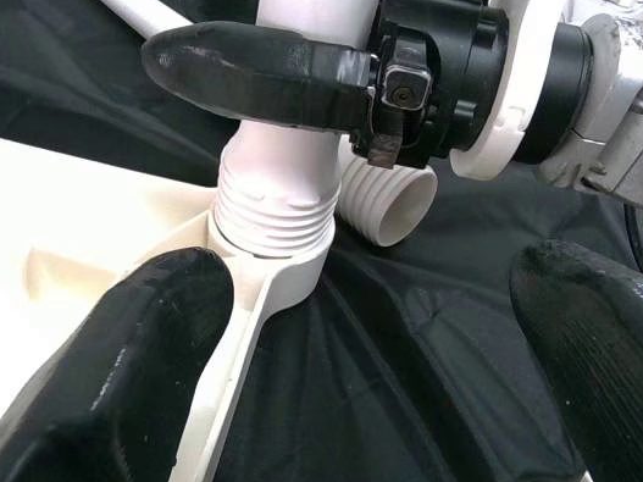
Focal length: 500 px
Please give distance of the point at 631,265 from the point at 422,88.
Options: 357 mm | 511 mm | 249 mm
249 mm
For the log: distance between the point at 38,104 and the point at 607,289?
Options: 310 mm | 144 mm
310 mm
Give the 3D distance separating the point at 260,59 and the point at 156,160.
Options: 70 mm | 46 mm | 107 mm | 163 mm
163 mm
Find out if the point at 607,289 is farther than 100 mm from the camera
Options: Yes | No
No
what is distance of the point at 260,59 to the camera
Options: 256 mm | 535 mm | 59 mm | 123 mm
123 mm
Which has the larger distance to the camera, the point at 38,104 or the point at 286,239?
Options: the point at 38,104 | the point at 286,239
the point at 38,104
